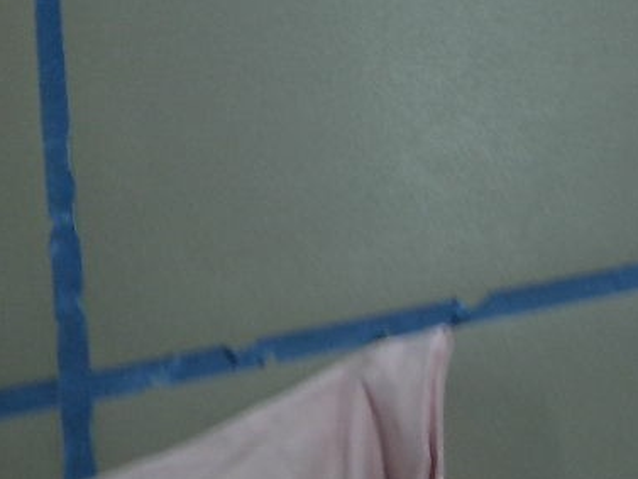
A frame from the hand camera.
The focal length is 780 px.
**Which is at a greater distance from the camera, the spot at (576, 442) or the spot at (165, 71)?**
the spot at (165, 71)

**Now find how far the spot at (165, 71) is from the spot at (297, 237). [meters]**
0.090 meters

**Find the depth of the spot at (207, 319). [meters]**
0.267 meters

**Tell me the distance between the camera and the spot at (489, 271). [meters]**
0.271 meters

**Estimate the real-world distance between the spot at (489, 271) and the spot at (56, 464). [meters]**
0.153 meters

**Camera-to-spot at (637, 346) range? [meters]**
0.256 meters

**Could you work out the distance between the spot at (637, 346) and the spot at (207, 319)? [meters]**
0.146 meters

